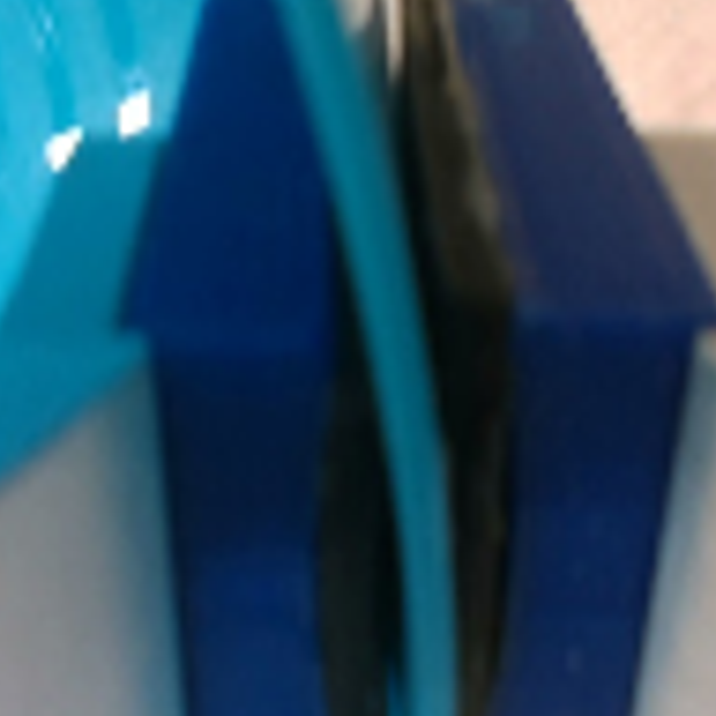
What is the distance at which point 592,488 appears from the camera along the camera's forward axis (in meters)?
0.067

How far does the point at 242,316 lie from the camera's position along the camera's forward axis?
6.4cm

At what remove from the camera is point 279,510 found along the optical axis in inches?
2.69

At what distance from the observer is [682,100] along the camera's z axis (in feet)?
0.617

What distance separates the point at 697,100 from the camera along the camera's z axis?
188 mm

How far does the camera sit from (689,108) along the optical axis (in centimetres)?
18.9

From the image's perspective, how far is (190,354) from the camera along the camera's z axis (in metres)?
0.063

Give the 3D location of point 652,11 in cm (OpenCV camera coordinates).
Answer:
(5.8, -5.1, 18.2)

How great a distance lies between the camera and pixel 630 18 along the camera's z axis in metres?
0.182

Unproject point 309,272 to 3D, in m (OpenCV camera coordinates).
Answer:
(-0.004, -0.005, 0.068)

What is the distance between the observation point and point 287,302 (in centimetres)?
6.5
